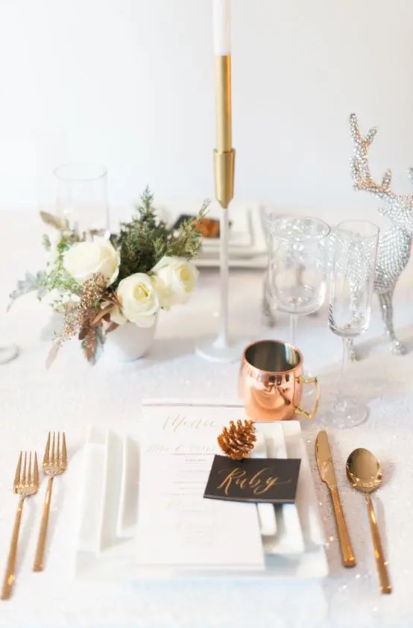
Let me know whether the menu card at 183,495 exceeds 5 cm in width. yes
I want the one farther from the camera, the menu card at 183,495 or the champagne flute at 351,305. the champagne flute
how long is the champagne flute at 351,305 24.6 cm
